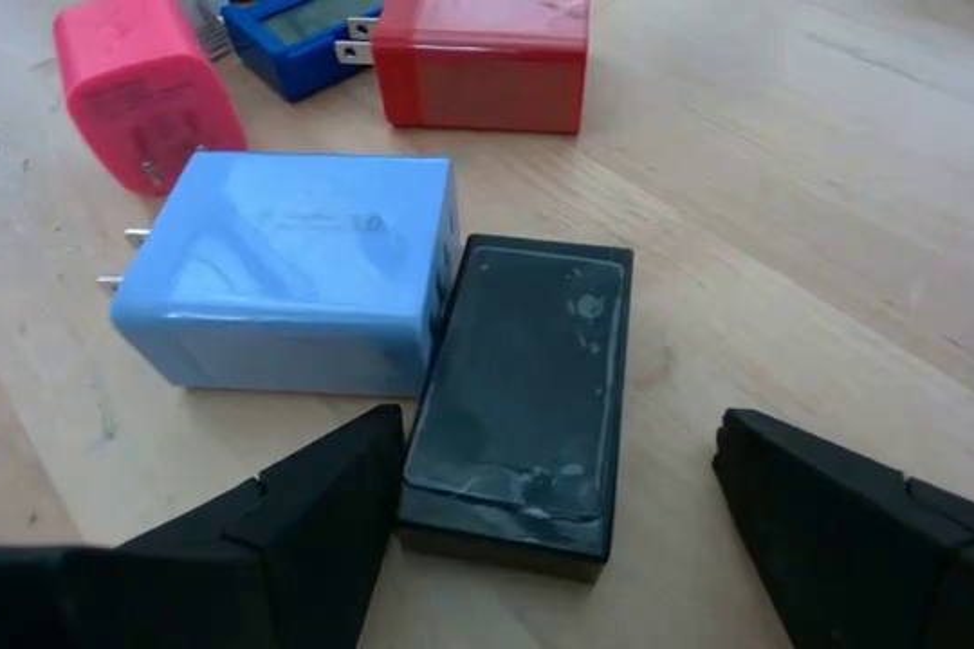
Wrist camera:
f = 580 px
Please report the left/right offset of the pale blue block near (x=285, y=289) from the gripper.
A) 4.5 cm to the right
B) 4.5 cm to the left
B) 4.5 cm to the left
